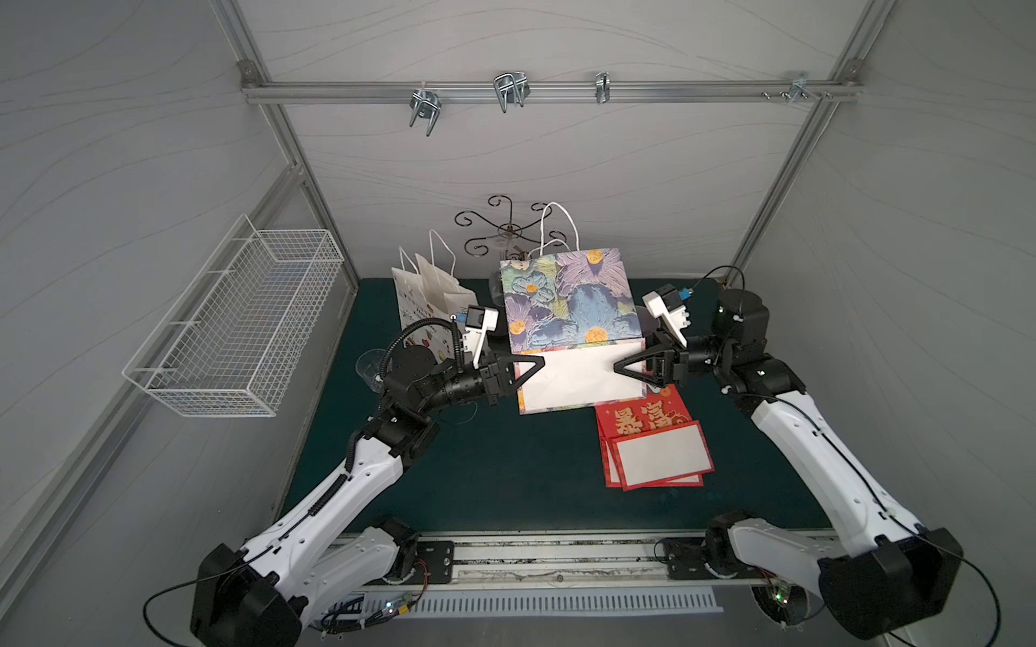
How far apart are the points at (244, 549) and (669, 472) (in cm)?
75.7
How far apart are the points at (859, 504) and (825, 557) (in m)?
0.119
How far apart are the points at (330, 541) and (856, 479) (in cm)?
60.3
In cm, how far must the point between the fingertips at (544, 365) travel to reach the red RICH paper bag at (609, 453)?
36.8
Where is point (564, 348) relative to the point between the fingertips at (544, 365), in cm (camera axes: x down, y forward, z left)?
-2.8, -0.3, -3.1
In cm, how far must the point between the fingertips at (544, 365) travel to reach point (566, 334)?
6.1
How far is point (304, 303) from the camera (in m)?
0.684
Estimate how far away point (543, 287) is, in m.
0.652
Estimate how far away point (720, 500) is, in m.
0.825
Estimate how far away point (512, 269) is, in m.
0.659
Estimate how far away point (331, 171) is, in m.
0.981
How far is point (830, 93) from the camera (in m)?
0.798
